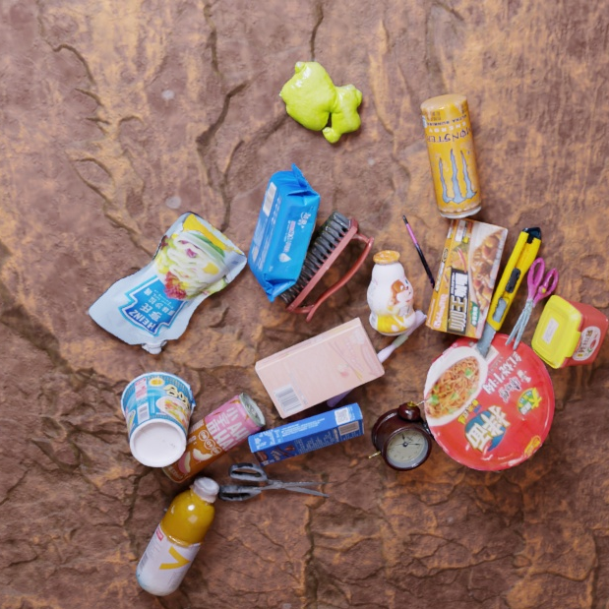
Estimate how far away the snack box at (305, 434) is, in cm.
126.2
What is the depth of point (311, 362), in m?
1.22
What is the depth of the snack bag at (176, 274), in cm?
114.3
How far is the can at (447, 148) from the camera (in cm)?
113.3
